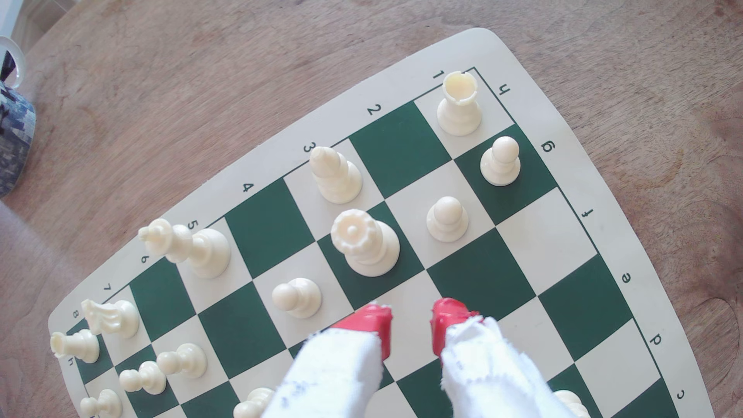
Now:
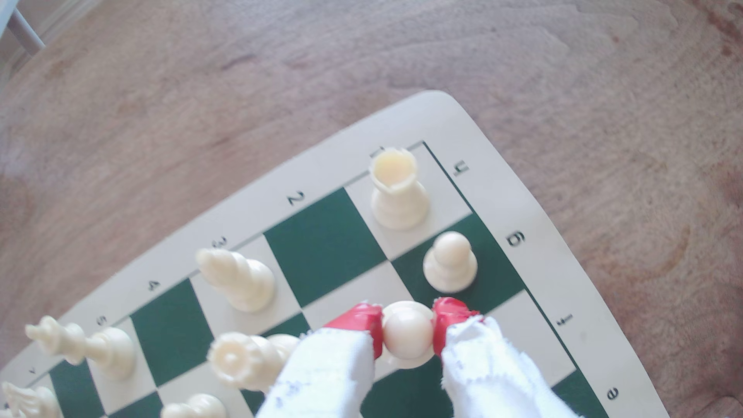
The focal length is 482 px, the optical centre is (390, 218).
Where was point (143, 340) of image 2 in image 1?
[238, 237]
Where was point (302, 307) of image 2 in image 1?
[385, 197]
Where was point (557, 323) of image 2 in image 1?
[582, 215]
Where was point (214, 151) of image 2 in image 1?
[297, 72]
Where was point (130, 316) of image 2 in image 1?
[224, 216]
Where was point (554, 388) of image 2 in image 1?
[578, 264]
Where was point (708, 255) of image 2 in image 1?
[698, 174]
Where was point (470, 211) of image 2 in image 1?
[513, 123]
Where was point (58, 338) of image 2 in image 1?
[170, 237]
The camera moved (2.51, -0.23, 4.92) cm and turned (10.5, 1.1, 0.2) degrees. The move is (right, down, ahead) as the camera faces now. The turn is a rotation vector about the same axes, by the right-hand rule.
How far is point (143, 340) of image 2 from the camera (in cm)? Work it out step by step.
Same point in image 1: (238, 237)
Lens distortion: too large to triangulate
Depth ≈ 17.2 cm
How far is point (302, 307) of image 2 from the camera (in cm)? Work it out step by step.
Same point in image 1: (385, 197)
Lens distortion: small
With the camera's turn undone = (385, 197) rotated by (-10.5, -1.1, -0.2) degrees = (376, 286)
Parallax in x = 376 − 302 = 74 px
Pixels from centre = 376 − 390 = -14 px
Depth = (focal length × move right − pixels from centre × move ahead) ÷ parallax = (482 × 2.51 − (-14) × 4.92) ÷ 74 = (1209.82 − (-68.88)) ÷ 74 = 1278.7 ÷ 74 = 17.3 cm
